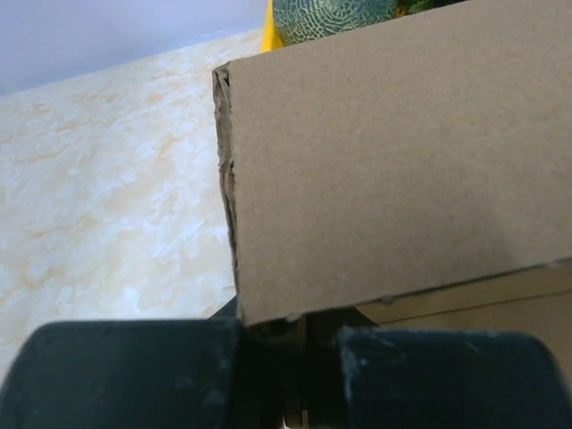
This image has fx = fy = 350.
Quick one: depth of pixel (x=242, y=46)? Answer in mm. A rough figure will do.
Answer:
476 mm.
Find the distance between pixel (x=79, y=30) and pixel (x=242, y=46). Answer in mm. A rough figure will do.
Answer:
248 mm.
Could you estimate how far pixel (x=420, y=239) is from the camera? Answer in mm. A rough figure will do.
Answer:
72 mm.
